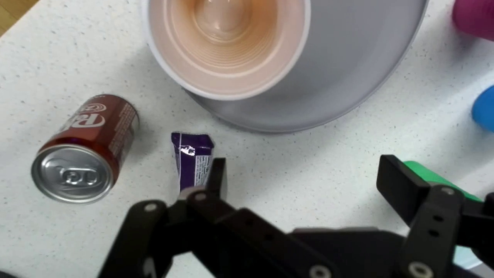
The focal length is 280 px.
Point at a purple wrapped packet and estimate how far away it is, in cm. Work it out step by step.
Pixel: (193, 152)
Endpoints: (176, 162), (212, 156)
Apparent span = sqrt((212 - 176)^2 + (162 - 156)^2) = 36 px
True span: about 4.0 cm
Distance = focal length * true span / apparent span = 280 * 4.0 / 36 = 31.1 cm
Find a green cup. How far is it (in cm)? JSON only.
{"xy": [428, 173], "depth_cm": 36.1}
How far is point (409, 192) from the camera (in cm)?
13.0
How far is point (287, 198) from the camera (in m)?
0.39
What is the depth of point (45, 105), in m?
0.28
